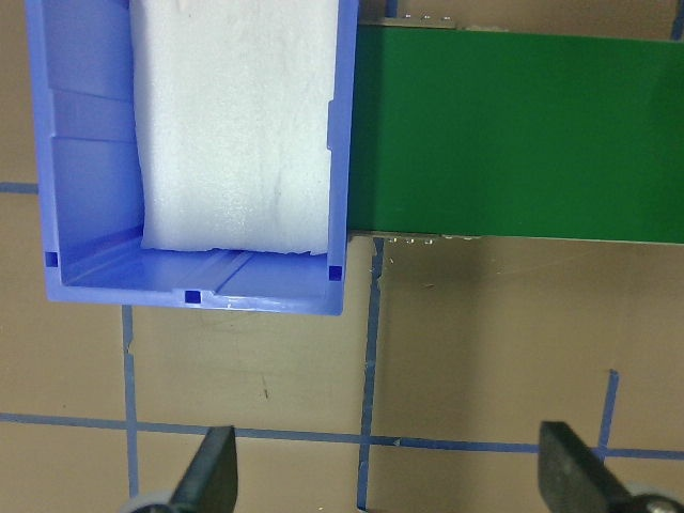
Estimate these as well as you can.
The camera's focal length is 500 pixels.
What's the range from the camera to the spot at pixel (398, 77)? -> 36.3 centimeters
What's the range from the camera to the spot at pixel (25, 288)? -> 48.0 centimeters
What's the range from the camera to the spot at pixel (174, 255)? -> 42.4 centimeters
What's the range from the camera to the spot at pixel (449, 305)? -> 47.4 centimeters
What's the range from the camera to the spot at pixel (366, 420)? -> 50.1 centimeters
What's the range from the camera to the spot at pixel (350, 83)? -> 30.2 centimeters
